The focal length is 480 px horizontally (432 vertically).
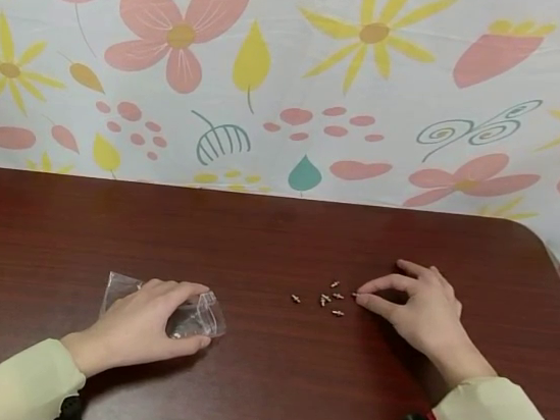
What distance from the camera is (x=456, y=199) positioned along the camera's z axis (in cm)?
76.7

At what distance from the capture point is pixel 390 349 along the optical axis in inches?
24.77

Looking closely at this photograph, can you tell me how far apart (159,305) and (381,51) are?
34.3 cm

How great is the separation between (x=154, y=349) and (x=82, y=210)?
11.25 inches

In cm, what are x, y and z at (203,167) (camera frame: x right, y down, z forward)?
(-10.3, -6.5, 66.6)

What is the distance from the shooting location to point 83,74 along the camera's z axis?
490mm

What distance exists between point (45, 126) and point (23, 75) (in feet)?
0.330

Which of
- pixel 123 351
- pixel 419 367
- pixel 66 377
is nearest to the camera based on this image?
pixel 66 377

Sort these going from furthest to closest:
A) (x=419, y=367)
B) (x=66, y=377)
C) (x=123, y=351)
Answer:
(x=419, y=367), (x=123, y=351), (x=66, y=377)

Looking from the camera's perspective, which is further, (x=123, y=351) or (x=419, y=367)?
(x=419, y=367)

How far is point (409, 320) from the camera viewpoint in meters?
0.585

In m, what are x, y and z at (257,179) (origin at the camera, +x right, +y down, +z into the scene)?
(-0.032, -0.048, 0.696)

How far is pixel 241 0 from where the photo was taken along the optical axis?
455mm

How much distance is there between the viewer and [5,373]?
1.179ft

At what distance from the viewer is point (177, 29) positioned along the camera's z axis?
459mm

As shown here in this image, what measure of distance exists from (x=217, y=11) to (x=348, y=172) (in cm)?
30.1

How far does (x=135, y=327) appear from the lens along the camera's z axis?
465 millimetres

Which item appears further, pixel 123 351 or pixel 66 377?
pixel 123 351

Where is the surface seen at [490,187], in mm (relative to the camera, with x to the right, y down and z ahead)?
(253, -31, 742)

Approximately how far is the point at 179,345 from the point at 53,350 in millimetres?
134

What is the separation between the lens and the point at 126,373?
19.55 inches

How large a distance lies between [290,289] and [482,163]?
0.280 m
